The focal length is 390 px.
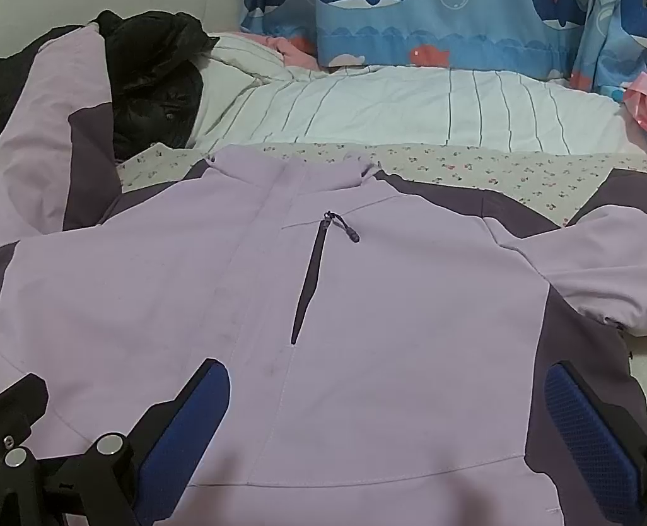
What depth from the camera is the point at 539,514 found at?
13.7 centimetres

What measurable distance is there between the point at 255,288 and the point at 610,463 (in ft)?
0.86

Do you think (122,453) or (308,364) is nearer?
(122,453)

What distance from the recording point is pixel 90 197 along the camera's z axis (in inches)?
16.20

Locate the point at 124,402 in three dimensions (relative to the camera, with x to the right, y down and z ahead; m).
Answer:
(-0.129, 0.087, 0.213)

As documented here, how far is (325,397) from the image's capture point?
0.693 feet

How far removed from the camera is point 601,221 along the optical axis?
0.806 feet

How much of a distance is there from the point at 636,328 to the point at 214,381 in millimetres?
252

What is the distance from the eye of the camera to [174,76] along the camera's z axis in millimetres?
662

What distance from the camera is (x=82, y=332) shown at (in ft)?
0.79

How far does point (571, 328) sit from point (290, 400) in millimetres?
179

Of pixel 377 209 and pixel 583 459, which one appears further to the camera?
pixel 377 209

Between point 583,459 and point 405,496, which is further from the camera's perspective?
point 405,496

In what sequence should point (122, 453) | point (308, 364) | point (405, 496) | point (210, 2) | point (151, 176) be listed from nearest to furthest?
point (122, 453) → point (405, 496) → point (308, 364) → point (151, 176) → point (210, 2)

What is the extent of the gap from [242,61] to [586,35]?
82.1cm

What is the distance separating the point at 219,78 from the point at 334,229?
0.57 metres

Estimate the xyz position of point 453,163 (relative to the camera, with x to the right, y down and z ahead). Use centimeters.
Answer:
(18.2, -14.2, 51.8)

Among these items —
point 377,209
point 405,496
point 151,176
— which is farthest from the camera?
point 151,176

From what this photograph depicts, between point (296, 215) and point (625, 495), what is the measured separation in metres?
0.35

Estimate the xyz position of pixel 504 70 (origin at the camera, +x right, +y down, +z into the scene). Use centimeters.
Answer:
(41.3, -45.6, 76.3)

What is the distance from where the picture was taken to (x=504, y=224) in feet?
1.05

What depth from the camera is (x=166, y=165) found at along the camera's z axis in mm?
590

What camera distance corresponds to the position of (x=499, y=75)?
2.345ft
